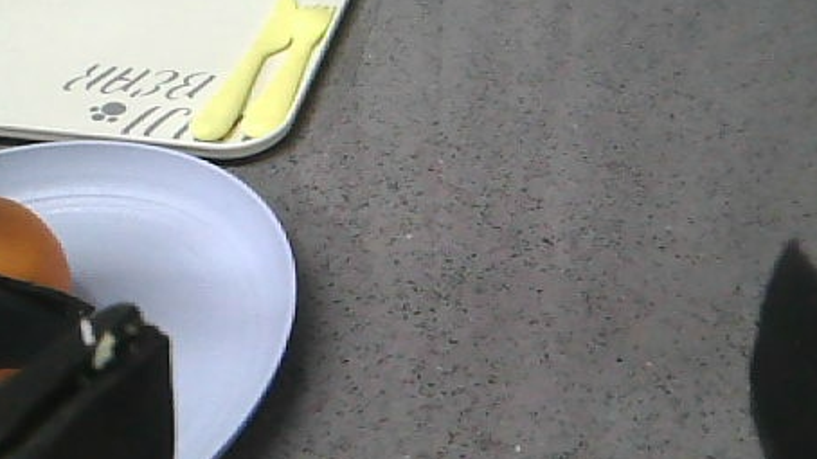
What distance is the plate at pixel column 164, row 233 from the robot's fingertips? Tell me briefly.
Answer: The gap is 33.4 centimeters.
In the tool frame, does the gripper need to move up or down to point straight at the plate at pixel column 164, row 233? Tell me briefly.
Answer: The gripper should go down.
